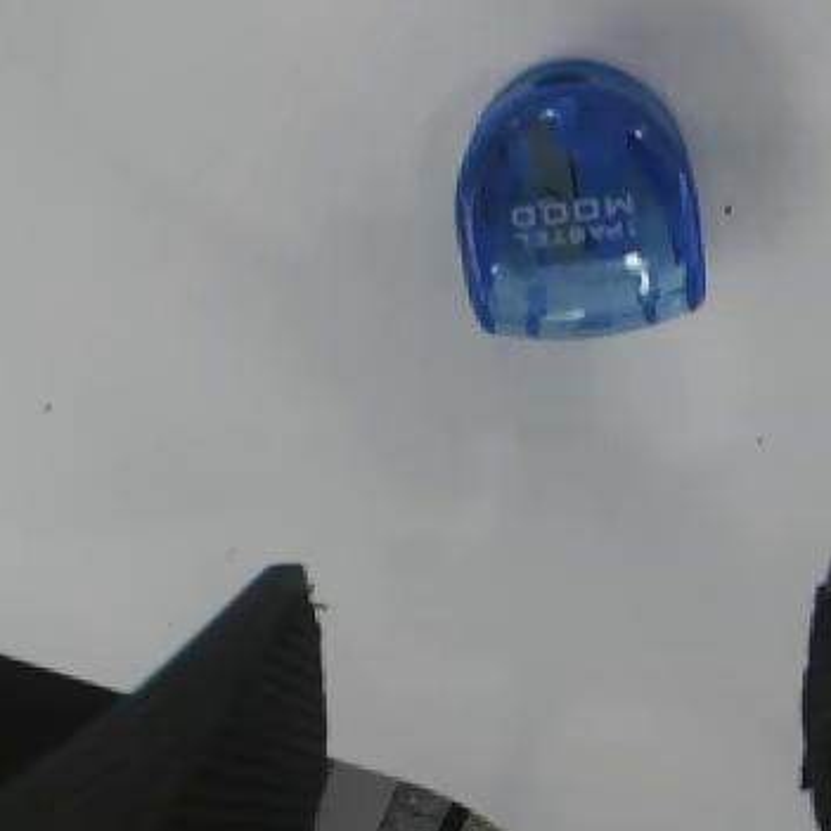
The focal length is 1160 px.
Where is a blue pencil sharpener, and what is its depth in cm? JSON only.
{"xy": [578, 228], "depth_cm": 17.2}
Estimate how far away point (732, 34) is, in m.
0.177
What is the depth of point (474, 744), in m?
0.238
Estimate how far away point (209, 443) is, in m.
0.209
